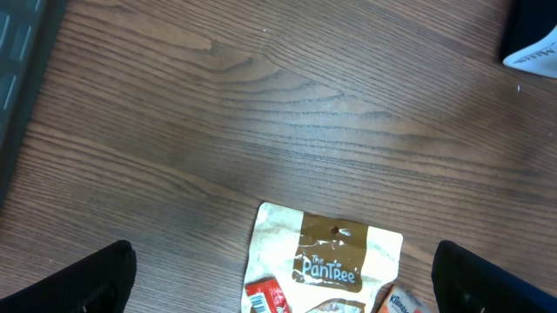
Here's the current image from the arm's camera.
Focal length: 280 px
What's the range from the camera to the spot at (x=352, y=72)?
Maybe 274 mm.
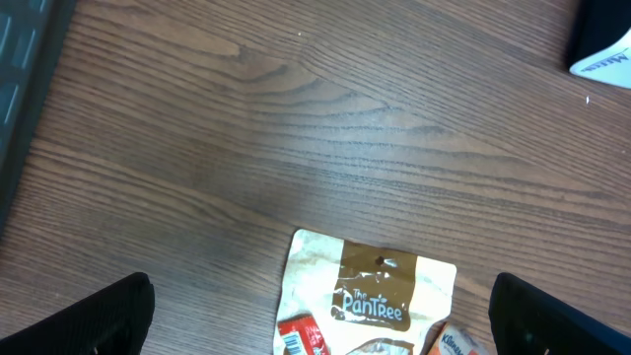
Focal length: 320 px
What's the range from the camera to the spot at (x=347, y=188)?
Maybe 278 mm.
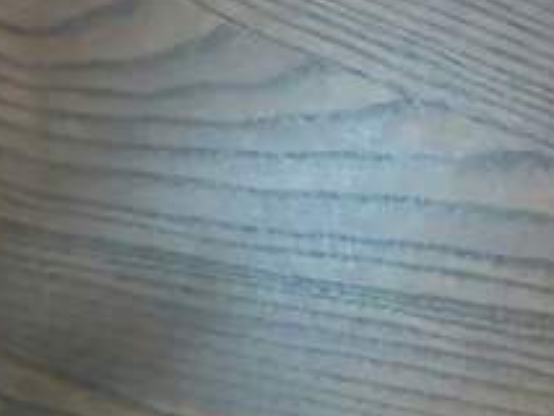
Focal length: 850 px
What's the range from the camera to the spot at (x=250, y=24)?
Maybe 273 mm.
